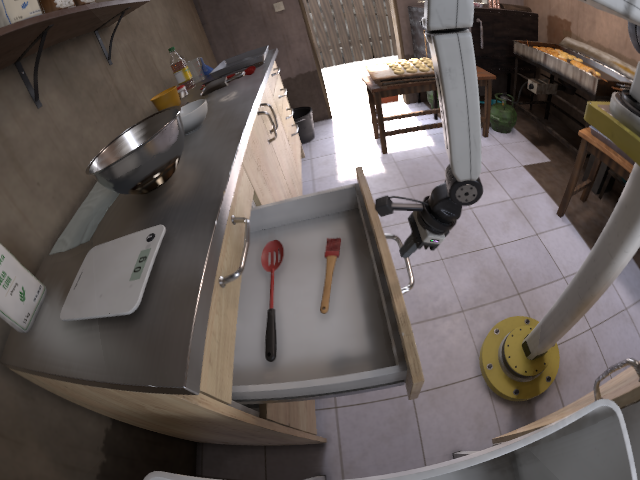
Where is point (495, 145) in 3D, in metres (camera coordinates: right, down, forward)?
(1.351, -0.728, 1.865)

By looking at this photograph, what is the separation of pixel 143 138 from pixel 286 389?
68.2 centimetres

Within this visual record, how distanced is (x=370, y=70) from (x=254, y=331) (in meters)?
1.855

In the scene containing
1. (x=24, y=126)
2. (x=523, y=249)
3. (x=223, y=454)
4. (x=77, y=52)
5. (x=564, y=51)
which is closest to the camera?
(x=24, y=126)

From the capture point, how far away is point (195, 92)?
4.033 feet

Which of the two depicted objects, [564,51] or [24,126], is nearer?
[24,126]

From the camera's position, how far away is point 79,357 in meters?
0.300

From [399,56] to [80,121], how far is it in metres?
2.588

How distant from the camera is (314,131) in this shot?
2572 mm

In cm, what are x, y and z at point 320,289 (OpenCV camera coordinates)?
(0.1, 11.2, 64.7)

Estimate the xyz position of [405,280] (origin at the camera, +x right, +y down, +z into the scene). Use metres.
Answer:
(0.403, 0.191, 1.317)

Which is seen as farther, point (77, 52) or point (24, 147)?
point (77, 52)

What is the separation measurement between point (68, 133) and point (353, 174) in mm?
1693

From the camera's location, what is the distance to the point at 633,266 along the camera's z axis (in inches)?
36.50

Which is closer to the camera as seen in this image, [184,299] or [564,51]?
[184,299]

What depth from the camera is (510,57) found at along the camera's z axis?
178.7cm

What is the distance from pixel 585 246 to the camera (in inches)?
44.22

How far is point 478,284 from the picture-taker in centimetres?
119.7

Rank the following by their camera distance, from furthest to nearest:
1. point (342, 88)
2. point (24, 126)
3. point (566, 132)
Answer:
point (342, 88) > point (566, 132) > point (24, 126)

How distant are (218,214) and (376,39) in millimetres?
4850

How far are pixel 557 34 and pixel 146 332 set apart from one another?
129.04 inches

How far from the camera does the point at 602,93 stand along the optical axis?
38.05 inches

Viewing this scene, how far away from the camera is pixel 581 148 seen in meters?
0.972
